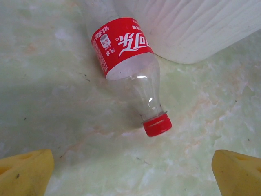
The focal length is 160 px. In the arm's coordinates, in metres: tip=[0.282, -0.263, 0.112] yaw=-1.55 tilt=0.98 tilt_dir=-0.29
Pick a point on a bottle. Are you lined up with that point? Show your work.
Bottle: at (126, 61)
Spot straight below the gripper: (97, 155)
Gap right in the picture ≈ 0.009 m
Gap up in the picture ≈ 0.087 m
Picture right, in the arm's axes = (cos(yaw), sin(yaw)) = (cos(-1.55), sin(-1.55)) = (0.021, -1.000)
Picture up, in the arm's axes = (-sin(yaw), cos(yaw)) = (1.000, 0.021)
Move = gap right * picture right + gap up * picture up = 0.009 * (0.021, -1.000) + 0.087 * (1.000, 0.021) = (0.087, -0.007) m
Goal = tip + move = (0.282, -0.263) + (0.087, -0.007) = (0.369, -0.270) m
Length of the move = sqrt(0.087^2 + (-0.007)^2) = 0.087 m
Lined up (within 0.02 m)? 0.087 >= 0.02, so no
